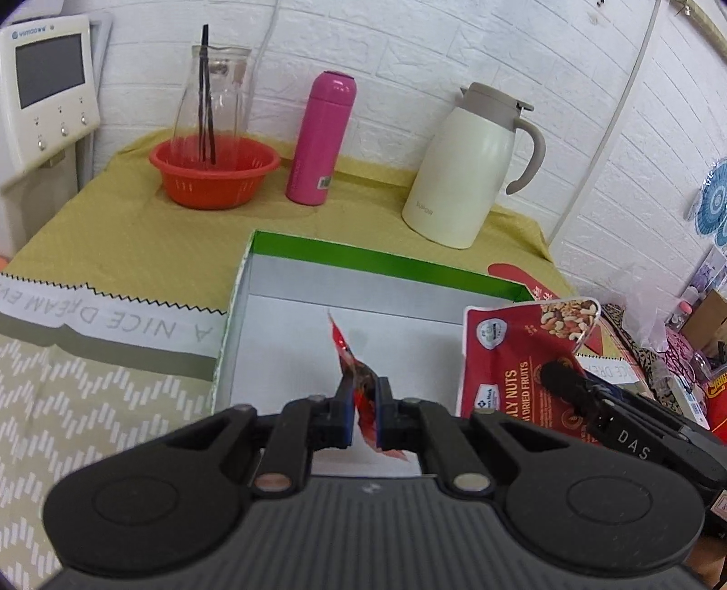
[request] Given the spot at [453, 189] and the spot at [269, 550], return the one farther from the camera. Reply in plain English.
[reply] The spot at [453, 189] is further.
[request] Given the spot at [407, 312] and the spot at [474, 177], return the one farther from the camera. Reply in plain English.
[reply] The spot at [474, 177] is further.
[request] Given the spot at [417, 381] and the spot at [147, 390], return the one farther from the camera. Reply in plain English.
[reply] The spot at [417, 381] is further.
